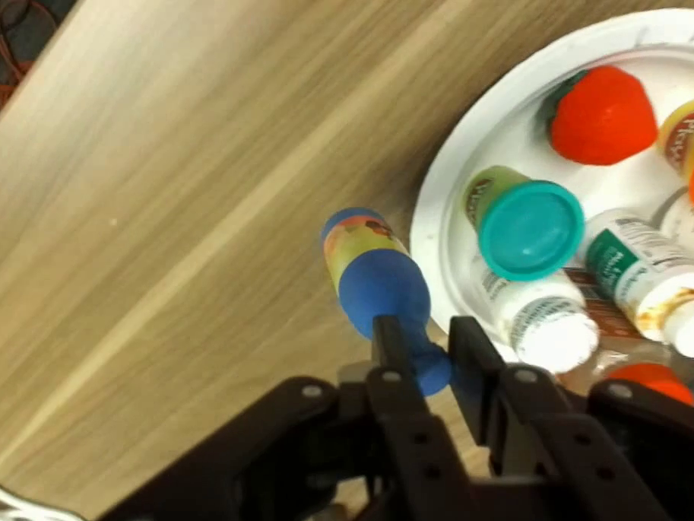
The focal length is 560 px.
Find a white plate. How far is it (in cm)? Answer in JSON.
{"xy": [431, 221], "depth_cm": 30.4}
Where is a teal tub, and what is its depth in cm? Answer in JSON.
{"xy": [531, 229], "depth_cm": 27.1}
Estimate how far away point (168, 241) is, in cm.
32.5
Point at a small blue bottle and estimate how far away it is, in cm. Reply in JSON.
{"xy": [381, 284], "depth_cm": 19.0}
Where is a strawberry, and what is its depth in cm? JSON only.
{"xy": [604, 115], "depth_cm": 25.6}
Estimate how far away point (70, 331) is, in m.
0.356
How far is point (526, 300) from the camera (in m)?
0.278
